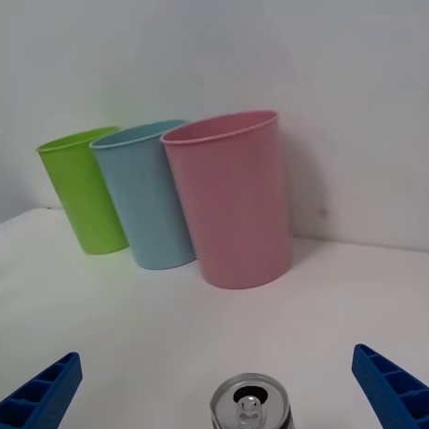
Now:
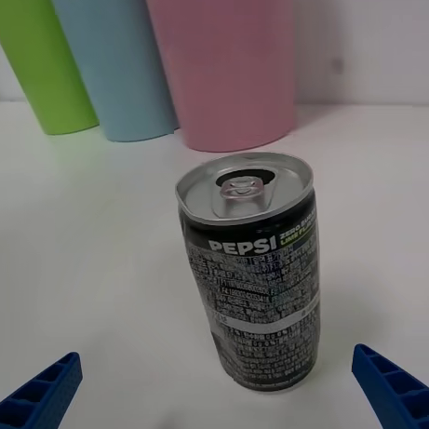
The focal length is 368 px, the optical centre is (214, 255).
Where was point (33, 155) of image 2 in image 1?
[75, 277]
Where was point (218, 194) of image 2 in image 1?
[234, 411]
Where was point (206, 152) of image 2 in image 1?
[219, 287]
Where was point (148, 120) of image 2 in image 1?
[172, 254]
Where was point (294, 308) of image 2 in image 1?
out of view
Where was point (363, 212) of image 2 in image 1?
[340, 363]
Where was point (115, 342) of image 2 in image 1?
out of view
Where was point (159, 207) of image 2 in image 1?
[185, 347]
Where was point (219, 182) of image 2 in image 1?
[235, 398]
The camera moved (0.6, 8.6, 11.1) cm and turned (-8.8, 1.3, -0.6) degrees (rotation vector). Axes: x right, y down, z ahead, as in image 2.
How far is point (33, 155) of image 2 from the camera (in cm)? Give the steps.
In image 1: (75, 277)
Lens distortion: small
With the camera's turn undone = (75, 277) rotated by (8.8, -1.3, 0.6) degrees = (65, 219)
Parallax in y = 219 - 155 = 64 px
Pixels from centre = 219 - 255 = -36 px
Depth = (focal length * move down - pixels from centre * move ahead) / parallax = (368 * 8.6 - (-36) * 11.1) / 64 = (3164.8 - (-399.6)) / 64 = 3564.4 / 64 = 55.7 cm
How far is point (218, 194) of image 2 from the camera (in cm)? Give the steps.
In image 1: (234, 411)
Lens distortion: small
With the camera's turn undone = (234, 411) rotated by (8.8, -1.3, 0.6) degrees = (224, 348)
Parallax in y = 348 - 194 = 154 px
Pixels from centre = 348 - 255 = 93 px
Depth = (focal length * move down - pixels from centre * move ahead) / parallax = (368 * 8.6 - 93 * 11.1) / 154 = (3164.8 - 1032.3) / 154 = 2132.5 / 154 = 13.8 cm
